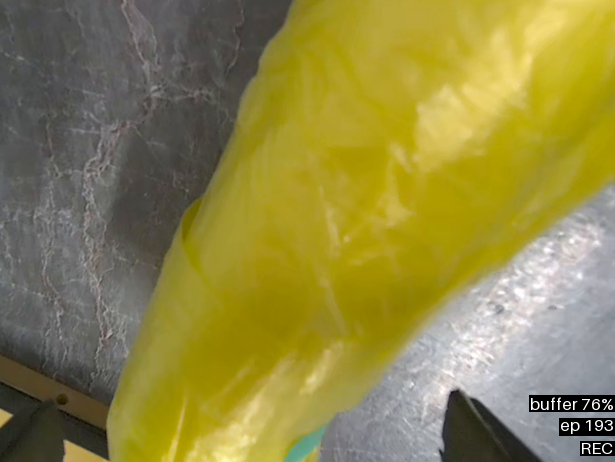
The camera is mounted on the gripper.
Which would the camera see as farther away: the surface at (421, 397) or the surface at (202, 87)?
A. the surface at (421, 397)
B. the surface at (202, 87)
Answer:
A. the surface at (421, 397)
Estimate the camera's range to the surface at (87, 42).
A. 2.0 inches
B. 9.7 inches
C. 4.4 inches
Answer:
C. 4.4 inches
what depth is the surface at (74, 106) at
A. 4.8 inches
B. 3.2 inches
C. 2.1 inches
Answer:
A. 4.8 inches
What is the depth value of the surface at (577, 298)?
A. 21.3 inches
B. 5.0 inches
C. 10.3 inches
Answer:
B. 5.0 inches
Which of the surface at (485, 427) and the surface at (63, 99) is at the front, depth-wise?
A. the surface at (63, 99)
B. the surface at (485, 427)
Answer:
B. the surface at (485, 427)
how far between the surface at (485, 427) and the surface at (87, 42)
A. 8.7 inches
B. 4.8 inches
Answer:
B. 4.8 inches
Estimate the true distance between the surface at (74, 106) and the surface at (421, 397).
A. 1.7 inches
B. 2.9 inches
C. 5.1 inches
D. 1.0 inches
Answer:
C. 5.1 inches
